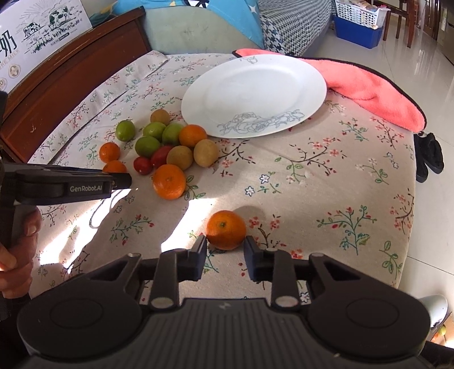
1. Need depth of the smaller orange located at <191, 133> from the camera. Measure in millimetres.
221
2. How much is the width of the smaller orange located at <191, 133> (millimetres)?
30
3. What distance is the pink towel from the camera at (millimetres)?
220
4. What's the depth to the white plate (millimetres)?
271
